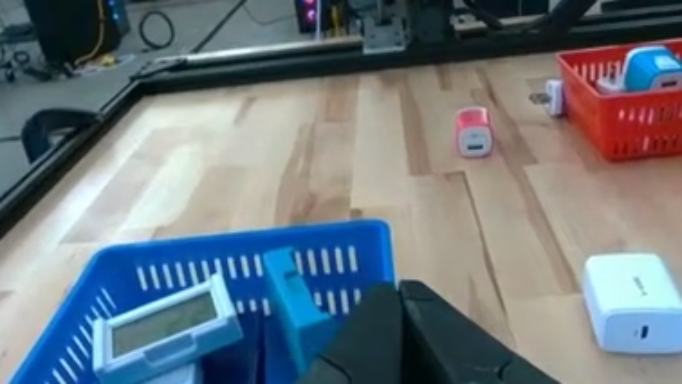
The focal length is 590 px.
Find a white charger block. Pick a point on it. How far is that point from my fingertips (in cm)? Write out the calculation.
Where the fingertips would meet: at (398, 304), depth ≈ 11.0 cm
White charger block: at (637, 307), depth ≈ 26.4 cm
Ahead = object depth − fingertip depth = 26.4 − 11.0 = 15.4 cm
Right of the fingertips ≈ 12.3 cm
Down from the fingertips ≈ 2.9 cm
Straight-line distance = √(ahead² + right² + down²) = √(15.4² + 12.3² + 2.9²) = 19.9 cm
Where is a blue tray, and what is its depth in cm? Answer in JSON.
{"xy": [345, 244], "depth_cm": 29.8}
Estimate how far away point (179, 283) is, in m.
0.309
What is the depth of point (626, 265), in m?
0.289
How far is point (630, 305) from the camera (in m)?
0.265
